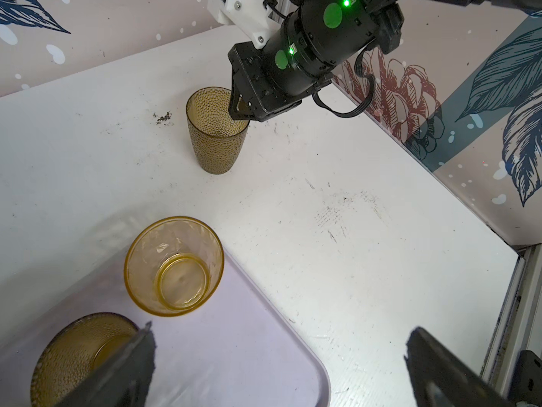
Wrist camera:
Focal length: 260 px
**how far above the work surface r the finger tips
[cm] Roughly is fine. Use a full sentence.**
The fingertips are 24 centimetres off the work surface.

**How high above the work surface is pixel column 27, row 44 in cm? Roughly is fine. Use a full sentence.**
Pixel column 27, row 44 is 4 centimetres above the work surface.

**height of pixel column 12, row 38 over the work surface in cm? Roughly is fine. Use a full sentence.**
Relative to the work surface, the height of pixel column 12, row 38 is 5 centimetres.

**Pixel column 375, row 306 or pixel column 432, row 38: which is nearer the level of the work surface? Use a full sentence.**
The one that's lower is pixel column 375, row 306.

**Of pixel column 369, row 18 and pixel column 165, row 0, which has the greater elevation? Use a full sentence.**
The one that's higher is pixel column 369, row 18.

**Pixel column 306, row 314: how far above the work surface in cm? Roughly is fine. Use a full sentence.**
Measured up from the work surface, pixel column 306, row 314 is at 0 centimetres.

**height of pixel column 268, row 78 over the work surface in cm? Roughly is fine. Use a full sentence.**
Pixel column 268, row 78 is 17 centimetres above the work surface.

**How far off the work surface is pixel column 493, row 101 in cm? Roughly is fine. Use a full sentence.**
Measured up from the work surface, pixel column 493, row 101 is at 13 centimetres.

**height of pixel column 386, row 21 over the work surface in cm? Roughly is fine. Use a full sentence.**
Pixel column 386, row 21 is 26 centimetres above the work surface.

